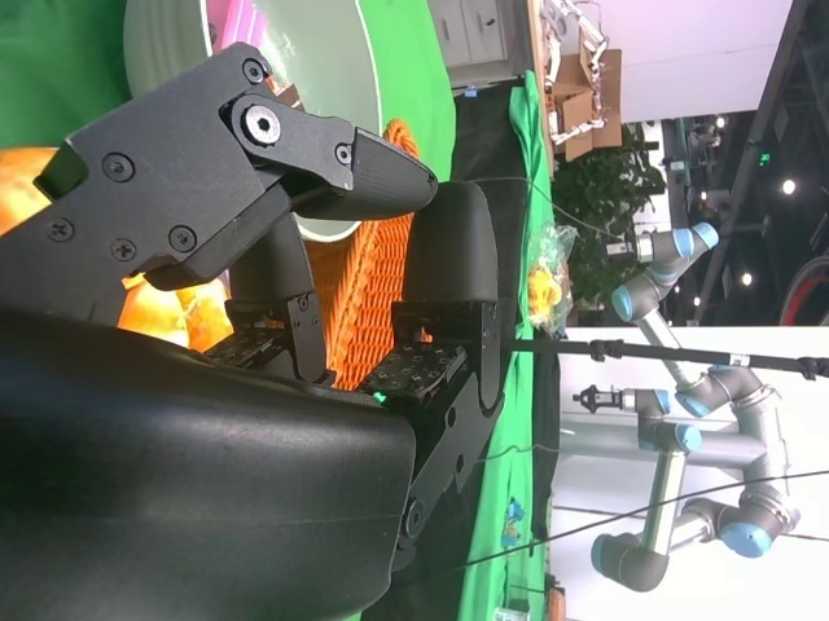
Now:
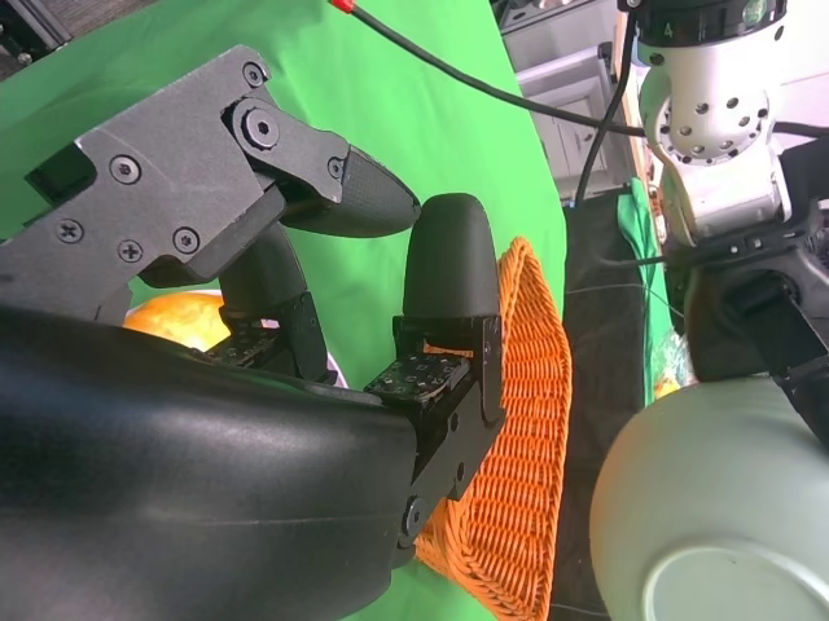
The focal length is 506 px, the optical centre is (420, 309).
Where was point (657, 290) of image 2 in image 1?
[539, 185]
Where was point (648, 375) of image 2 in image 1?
[524, 263]
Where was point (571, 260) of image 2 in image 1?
[462, 151]
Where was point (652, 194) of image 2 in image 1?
[547, 89]
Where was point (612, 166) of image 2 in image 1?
[512, 57]
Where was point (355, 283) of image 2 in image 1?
hidden
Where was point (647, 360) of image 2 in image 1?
[524, 248]
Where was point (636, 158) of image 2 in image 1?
[535, 50]
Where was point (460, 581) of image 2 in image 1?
hidden
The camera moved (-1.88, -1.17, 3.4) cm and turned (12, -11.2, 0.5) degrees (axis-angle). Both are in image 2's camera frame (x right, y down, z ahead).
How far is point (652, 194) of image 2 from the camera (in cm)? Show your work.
Match in image 1: (547, 89)
Lens distortion: small
Corrected for the turn = (547, 89) rotated by (-12, 11.2, -0.5) degrees = (645, 194)
Disparity in x = 645 - 652 = -7 px, too small to triangulate
Depth: about 211.5 cm
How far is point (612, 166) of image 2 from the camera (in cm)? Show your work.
Match in image 1: (512, 57)
Lens distortion: small
Corrected for the turn = (512, 57) rotated by (-12, 11.2, -0.5) degrees = (606, 168)
Disparity in x = 606 - 612 = -6 px, too small to triangulate
Depth: about 218.4 cm
